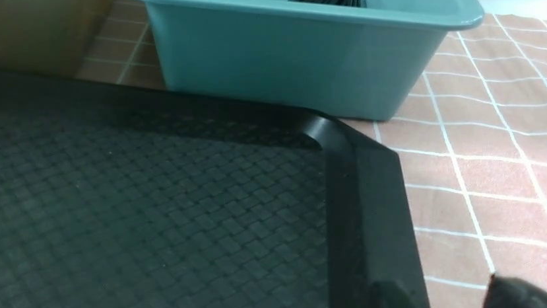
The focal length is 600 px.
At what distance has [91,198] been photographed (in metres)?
0.345

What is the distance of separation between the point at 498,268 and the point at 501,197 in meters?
0.069

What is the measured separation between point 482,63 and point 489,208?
21.6 centimetres

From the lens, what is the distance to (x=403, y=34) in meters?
0.385

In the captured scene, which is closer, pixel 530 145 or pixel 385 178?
pixel 385 178

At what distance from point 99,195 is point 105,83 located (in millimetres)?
108

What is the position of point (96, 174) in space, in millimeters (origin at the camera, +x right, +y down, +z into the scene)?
(-109, 12, 363)

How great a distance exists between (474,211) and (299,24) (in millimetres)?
162

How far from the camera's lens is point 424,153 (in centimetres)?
43.7

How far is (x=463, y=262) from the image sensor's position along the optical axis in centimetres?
35.2

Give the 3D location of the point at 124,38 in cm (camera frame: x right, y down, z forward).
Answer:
(-12.8, -10.0, 51.0)

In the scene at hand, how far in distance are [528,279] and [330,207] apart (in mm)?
116

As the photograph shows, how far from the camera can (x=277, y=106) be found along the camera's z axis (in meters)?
0.434

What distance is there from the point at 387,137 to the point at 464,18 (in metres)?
0.102

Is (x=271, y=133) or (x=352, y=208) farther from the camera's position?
(x=271, y=133)

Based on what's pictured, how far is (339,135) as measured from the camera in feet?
1.338

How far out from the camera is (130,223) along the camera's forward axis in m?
0.332

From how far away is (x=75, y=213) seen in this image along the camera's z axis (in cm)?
33.3

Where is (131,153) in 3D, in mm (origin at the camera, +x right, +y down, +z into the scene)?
(-93, 0, 386)

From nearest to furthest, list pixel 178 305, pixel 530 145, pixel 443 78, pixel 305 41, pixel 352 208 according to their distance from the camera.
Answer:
pixel 178 305 → pixel 352 208 → pixel 305 41 → pixel 530 145 → pixel 443 78

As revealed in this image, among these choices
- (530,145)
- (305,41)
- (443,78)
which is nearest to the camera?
(305,41)

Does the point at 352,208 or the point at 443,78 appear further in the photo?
the point at 443,78

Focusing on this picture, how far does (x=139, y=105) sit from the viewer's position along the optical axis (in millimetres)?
423
